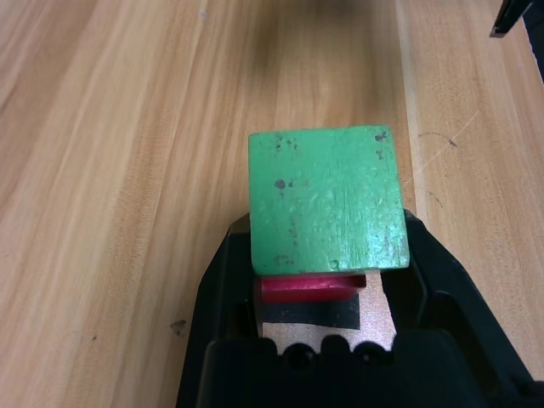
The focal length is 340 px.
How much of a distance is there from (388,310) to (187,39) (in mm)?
210

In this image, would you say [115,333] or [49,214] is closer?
[115,333]

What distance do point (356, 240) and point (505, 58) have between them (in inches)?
8.72

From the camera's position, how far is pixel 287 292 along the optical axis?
11.9cm

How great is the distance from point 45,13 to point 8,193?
14.2cm

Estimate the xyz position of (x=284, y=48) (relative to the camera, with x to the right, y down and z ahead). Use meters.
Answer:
(0.008, -0.106, 0.225)

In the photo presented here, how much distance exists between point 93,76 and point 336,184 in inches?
7.82

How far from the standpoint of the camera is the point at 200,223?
175 millimetres

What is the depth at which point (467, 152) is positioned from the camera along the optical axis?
7.63 inches

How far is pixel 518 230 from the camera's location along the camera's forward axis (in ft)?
0.574

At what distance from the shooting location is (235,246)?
0.321 feet

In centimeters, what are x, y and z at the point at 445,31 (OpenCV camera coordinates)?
(12.1, -12.1, 23.2)

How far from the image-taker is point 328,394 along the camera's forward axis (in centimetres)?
5.5

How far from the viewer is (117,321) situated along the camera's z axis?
15.5 centimetres

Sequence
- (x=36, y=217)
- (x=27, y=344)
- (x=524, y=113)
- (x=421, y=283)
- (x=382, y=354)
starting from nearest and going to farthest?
1. (x=382, y=354)
2. (x=421, y=283)
3. (x=27, y=344)
4. (x=36, y=217)
5. (x=524, y=113)

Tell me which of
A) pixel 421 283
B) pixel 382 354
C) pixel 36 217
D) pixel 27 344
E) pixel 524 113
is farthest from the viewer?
pixel 524 113

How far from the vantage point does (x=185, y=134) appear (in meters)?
0.197

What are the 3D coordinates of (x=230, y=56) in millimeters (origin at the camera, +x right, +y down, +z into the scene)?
(-27, -99, 222)

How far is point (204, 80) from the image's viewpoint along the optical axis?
0.701 ft

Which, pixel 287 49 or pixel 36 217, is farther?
pixel 287 49

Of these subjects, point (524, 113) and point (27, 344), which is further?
point (524, 113)

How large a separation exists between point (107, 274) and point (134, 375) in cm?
4.9
